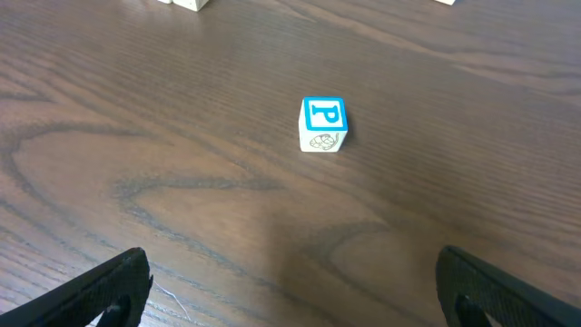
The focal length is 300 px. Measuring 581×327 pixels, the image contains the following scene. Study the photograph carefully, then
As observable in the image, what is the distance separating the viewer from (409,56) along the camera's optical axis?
28.6cm

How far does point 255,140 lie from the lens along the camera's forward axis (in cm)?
22.9

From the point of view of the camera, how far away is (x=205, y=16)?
0.29 m

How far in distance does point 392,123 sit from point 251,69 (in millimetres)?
131

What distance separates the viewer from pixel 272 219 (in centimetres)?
20.2

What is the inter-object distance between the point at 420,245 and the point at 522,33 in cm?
28.1

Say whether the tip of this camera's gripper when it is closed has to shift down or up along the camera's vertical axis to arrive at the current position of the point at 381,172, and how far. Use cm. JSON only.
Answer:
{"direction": "up", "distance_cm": 2.7}

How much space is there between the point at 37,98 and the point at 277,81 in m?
0.19

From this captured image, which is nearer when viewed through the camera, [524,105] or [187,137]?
[187,137]

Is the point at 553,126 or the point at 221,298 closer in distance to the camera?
the point at 221,298

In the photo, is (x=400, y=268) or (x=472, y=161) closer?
(x=400, y=268)

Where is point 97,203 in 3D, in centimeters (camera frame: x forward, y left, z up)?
(19.7, 12.8, -2.8)

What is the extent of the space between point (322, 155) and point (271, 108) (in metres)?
0.06

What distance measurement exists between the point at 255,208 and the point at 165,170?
71 millimetres

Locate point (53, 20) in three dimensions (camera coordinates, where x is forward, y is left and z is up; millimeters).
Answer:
(267, 215, 130)

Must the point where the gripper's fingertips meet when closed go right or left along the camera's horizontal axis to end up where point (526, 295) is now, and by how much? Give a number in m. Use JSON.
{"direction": "right", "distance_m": 0.054}

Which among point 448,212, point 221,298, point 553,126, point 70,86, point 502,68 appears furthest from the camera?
point 502,68

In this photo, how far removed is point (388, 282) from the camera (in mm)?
190

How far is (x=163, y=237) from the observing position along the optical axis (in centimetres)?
19.1

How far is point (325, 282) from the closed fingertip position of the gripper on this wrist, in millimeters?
104

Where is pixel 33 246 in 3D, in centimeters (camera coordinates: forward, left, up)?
(18.1, 15.8, -5.3)

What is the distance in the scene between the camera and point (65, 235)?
0.610ft

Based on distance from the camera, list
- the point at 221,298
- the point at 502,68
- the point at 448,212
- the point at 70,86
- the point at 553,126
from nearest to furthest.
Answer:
the point at 221,298 < the point at 448,212 < the point at 70,86 < the point at 553,126 < the point at 502,68

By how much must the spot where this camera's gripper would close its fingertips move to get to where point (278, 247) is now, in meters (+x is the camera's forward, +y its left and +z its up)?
(0.099, 0.006, -0.021)

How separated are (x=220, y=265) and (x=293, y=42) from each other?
0.685ft

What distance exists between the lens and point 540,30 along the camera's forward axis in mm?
322

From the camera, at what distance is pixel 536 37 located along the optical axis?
31.6 centimetres
